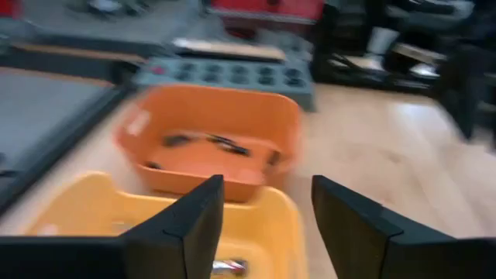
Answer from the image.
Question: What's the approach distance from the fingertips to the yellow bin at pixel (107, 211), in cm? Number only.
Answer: 11.2

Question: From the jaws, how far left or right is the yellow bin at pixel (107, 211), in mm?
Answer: 152 to the left

